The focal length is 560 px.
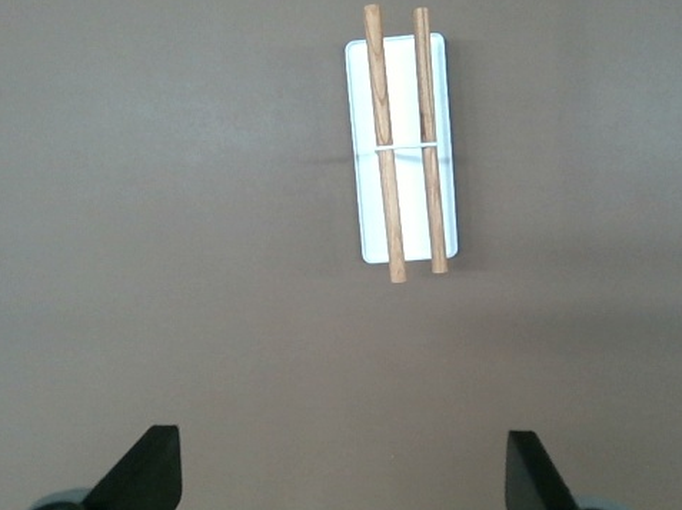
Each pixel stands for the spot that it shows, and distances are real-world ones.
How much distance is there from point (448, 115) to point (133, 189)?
0.36 metres

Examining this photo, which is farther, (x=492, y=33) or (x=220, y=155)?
(x=220, y=155)

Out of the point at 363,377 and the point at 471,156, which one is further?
the point at 363,377

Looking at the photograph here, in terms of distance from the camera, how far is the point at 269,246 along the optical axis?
637 millimetres

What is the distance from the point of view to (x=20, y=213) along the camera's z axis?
663 millimetres

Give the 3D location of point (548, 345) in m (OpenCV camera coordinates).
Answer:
(0.237, 0.103, 0.617)

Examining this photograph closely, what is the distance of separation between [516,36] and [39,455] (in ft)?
2.45

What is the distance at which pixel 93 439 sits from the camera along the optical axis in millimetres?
695

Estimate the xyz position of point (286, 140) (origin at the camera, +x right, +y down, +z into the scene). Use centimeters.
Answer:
(-5.9, -12.7, 61.8)

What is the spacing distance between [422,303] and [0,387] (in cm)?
52.1

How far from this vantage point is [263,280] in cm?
64.3

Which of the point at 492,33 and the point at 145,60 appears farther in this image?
the point at 145,60

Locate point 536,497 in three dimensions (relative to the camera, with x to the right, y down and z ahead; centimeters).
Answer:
(4.2, 5.3, 11.7)

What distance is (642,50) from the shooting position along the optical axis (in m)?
0.56

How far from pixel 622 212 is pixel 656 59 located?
16.5 centimetres

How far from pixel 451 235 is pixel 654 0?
32.4 cm

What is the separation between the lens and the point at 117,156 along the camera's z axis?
64.1 cm

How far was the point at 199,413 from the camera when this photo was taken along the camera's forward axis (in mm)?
675

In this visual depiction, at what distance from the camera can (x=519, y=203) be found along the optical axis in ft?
1.96

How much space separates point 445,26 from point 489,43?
0.05 meters

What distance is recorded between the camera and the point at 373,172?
23.36 inches
